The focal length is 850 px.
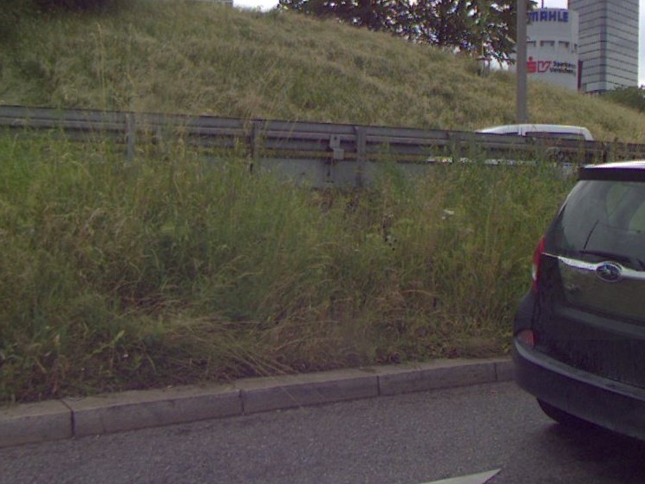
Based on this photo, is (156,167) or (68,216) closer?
(68,216)

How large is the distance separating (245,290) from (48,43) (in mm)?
22729

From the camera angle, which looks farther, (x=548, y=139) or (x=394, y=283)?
(x=548, y=139)

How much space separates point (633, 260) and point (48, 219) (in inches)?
143

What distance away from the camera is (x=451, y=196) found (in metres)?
8.27

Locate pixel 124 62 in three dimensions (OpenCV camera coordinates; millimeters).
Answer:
(-6286, -5450, 26454)

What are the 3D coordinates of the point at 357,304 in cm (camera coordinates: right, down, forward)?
(25, 43, 624)

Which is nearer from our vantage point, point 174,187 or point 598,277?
point 598,277

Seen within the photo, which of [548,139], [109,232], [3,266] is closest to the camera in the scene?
[3,266]

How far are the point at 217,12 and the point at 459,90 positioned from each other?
1069 cm

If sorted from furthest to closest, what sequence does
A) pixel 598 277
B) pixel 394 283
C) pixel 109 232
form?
pixel 394 283 > pixel 109 232 > pixel 598 277

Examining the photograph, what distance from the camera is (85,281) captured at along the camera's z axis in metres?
5.79

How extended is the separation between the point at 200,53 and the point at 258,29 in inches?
229

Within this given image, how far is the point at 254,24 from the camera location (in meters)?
35.3

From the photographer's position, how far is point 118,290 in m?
5.94

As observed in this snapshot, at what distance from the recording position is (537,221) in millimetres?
4347

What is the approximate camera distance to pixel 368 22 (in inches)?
1932

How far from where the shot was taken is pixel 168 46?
29.2 meters

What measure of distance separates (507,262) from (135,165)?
150 inches

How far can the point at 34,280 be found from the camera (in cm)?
547

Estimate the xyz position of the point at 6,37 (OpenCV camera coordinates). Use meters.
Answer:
(-10.22, -6.32, 26.79)

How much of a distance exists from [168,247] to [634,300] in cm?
342

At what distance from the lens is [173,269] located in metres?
6.18
